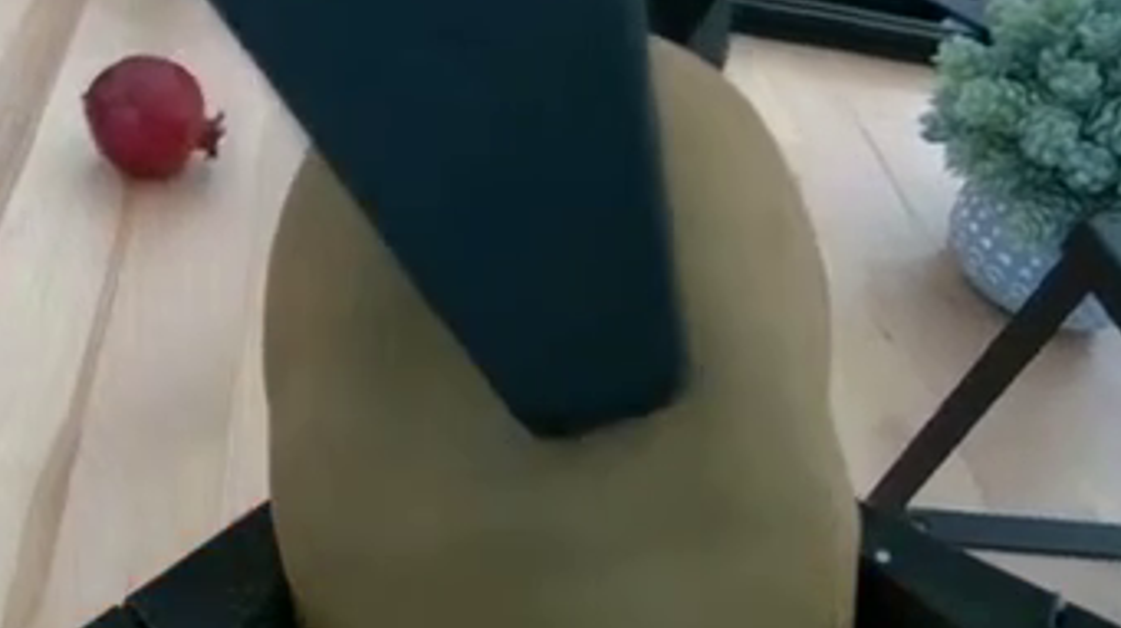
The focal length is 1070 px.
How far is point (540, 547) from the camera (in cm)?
7.3
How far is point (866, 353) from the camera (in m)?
0.454
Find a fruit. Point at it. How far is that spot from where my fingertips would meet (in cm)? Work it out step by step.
Where the fingertips would meet: pixel (546, 517), depth ≈ 10.9 cm
Fruit: pixel (149, 123), depth ≈ 42.1 cm
Forward = object depth - fingertip depth = 42.1 - 10.9 = 31.2 cm
Right of the fingertips ≈ -12.7 cm
Down from the fingertips ≈ -10.3 cm
Distance = sqrt(forward^2 + right^2 + down^2) = sqrt(31.2^2 + (-12.7)^2 + (-10.3)^2) = 35.2 cm
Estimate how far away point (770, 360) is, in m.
0.074
